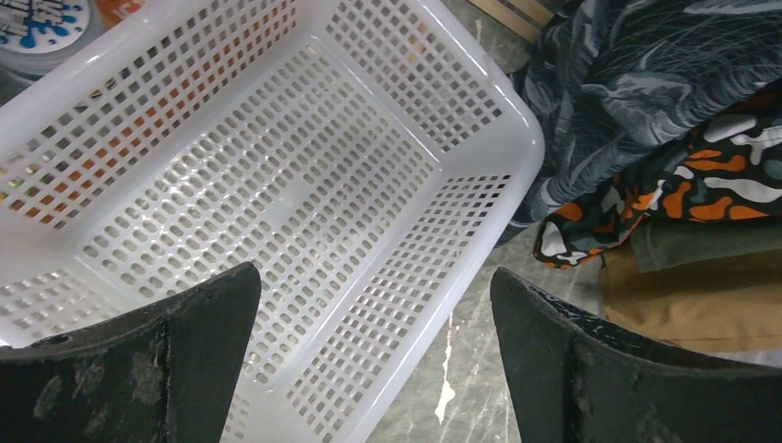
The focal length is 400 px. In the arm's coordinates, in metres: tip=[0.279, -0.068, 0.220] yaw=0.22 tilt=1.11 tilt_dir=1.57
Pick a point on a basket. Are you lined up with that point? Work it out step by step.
Basket: at (297, 136)
Where the gripper would land if it went straight down: (283, 282)
Offset right in the image ≈ 0.003 m
Offset up in the image ≈ 0.129 m
Image right, in the arm's axes = (cos(yaw), sin(yaw)) = (cos(0.22), sin(0.22)) = (0.976, 0.218)
Image up, in the arm's axes = (-sin(yaw), cos(yaw)) = (-0.218, 0.976)
Move = offset right * image right + offset up * image up = 0.003 * (0.976, 0.218) + 0.129 * (-0.218, 0.976) = (-0.025, 0.127) m
Target = tip + move = (0.279, -0.068) + (-0.025, 0.127) = (0.254, 0.059) m
Distance to move = sqrt((-0.025)^2 + 0.127^2) = 0.129 m
Lined up (within 0.02 m)? 0.129 >= 0.02, so no
